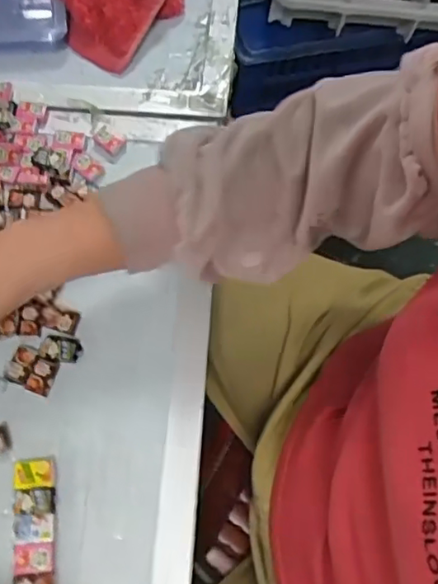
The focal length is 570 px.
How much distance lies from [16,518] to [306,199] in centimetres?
27.2

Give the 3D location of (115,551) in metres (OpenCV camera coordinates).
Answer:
(-0.068, 0.167, 0.371)

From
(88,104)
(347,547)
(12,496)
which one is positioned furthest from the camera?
(88,104)

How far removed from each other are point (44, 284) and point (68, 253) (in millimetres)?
26

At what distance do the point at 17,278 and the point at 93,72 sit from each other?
24.8 centimetres

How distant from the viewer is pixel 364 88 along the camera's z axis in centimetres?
31.0

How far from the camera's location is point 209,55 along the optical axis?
51.0cm

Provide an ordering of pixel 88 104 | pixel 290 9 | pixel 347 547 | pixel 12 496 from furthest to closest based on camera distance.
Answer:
pixel 290 9 → pixel 88 104 → pixel 12 496 → pixel 347 547

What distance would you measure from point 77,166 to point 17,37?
14.2cm

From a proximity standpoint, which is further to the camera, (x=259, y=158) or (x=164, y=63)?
(x=164, y=63)

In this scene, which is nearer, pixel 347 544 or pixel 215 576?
pixel 347 544

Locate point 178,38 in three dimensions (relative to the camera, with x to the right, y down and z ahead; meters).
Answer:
(-0.038, -0.235, 0.516)

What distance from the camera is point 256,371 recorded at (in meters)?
0.529

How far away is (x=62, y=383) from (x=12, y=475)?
0.068 meters

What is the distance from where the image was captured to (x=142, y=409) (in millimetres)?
398

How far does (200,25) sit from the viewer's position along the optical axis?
52.1 centimetres

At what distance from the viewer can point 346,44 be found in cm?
82.8

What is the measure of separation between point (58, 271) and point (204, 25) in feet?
0.998

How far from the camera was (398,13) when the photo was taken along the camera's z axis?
783mm

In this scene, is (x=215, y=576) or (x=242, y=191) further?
(x=215, y=576)

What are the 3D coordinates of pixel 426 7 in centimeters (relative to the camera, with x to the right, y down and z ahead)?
(27.7, -38.2, 77.0)

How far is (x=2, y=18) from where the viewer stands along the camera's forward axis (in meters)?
0.494

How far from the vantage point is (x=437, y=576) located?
9.13 inches
